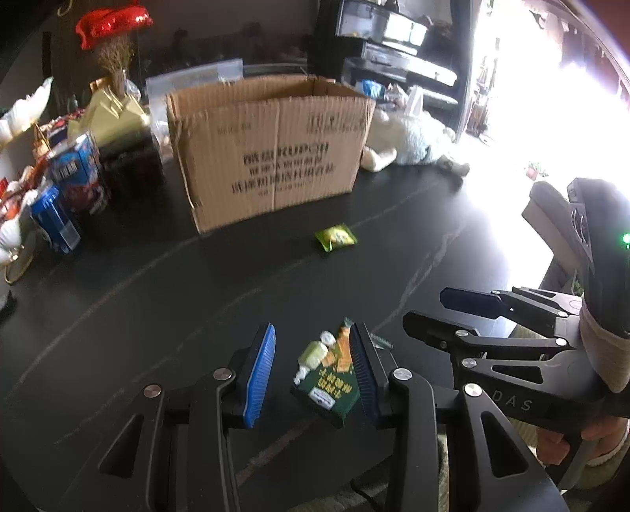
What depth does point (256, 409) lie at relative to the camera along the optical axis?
75 mm

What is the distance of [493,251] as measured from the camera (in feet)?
1.060

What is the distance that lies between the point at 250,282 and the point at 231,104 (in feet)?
0.856

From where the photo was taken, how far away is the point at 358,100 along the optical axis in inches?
8.75

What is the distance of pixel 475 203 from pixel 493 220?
5.2cm

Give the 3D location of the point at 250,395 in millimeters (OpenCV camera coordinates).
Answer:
(-21, 44, 72)

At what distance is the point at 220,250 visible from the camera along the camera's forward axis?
10.33 inches

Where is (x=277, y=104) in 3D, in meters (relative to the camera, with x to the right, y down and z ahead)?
(-0.033, -0.155, 0.189)

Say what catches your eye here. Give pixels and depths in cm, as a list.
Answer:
- dark green snack packet (331, 378): 18.2 cm
- open cardboard box (268, 154): 23.4 cm
- small light green snack packet (336, 236): 27.7 cm
- white plush toy (414, 138): 39.2 cm

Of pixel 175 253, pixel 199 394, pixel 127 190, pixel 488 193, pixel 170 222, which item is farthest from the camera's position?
pixel 488 193

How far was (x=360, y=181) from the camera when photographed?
1.242 ft

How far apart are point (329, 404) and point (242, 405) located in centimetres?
12.4

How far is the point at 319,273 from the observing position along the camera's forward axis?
10.16 inches

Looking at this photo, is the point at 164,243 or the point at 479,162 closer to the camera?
the point at 164,243

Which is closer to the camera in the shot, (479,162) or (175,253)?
(175,253)

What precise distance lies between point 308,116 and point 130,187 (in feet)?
1.036

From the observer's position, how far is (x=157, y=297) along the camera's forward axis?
0.216 metres

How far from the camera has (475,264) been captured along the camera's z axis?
0.298 m
